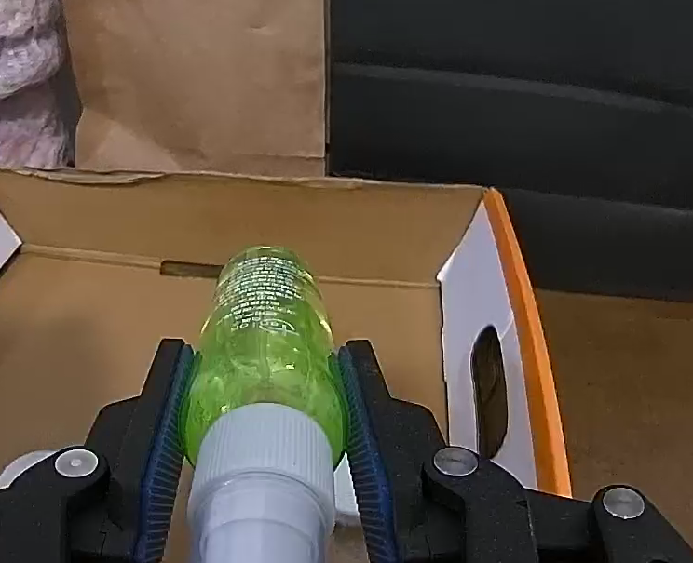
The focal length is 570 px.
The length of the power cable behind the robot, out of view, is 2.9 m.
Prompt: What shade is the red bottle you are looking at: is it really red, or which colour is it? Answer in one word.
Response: Green

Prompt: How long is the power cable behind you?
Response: 2.9 m

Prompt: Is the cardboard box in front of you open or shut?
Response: The cardboard box is open at the top.

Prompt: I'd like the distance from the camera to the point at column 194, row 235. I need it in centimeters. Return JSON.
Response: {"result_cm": 32.8}

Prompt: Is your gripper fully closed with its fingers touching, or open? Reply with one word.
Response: Open

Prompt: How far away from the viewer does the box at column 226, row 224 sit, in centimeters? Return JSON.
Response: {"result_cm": 32.1}

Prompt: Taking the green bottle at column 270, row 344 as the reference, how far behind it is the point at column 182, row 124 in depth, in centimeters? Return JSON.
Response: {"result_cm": 25.2}

